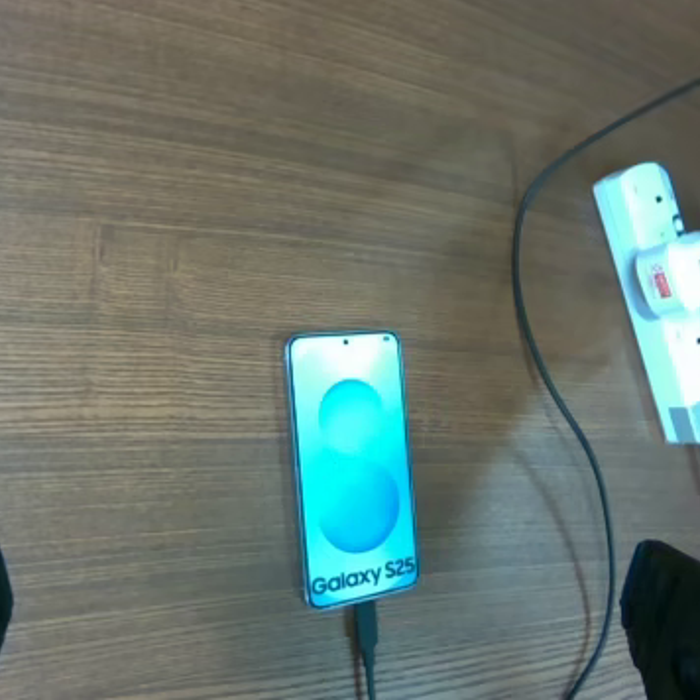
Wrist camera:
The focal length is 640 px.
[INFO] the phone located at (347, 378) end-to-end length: 15 centimeters
